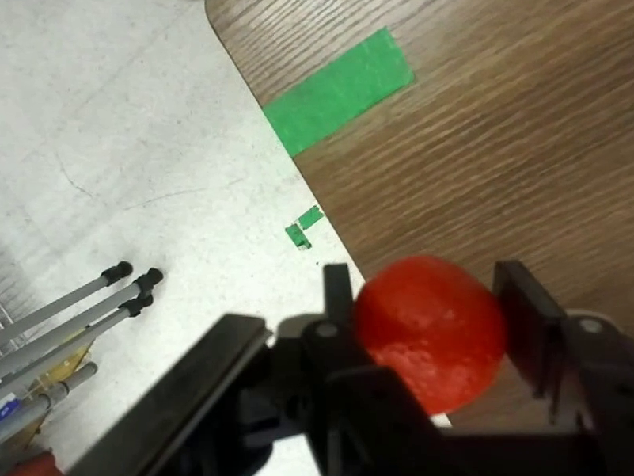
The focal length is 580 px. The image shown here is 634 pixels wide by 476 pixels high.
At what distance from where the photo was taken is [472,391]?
15.2 cm

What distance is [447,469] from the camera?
0.076 m

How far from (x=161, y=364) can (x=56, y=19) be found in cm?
59.6

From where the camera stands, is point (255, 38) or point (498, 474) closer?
point (498, 474)

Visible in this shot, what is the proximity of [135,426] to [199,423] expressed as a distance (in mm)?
10

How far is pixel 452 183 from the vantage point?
0.226m

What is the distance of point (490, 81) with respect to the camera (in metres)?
0.216

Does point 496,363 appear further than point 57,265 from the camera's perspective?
No

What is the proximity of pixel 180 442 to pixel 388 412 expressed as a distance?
3.3 centimetres

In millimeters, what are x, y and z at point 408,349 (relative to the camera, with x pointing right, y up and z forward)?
(23, -29, 149)

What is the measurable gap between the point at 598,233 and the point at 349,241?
0.095 m

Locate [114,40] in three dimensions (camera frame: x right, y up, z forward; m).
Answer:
(-0.323, 0.314, 0.929)

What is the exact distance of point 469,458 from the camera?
0.085m

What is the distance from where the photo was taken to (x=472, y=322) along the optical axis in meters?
0.150

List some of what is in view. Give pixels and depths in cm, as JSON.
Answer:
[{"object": "red ball", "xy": [433, 337], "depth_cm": 14.8}, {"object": "bench", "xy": [611, 152], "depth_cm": 21.1}]

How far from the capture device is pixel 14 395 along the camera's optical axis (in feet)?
3.084

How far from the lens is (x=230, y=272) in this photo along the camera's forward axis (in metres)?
0.954

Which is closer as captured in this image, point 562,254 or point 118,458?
point 118,458
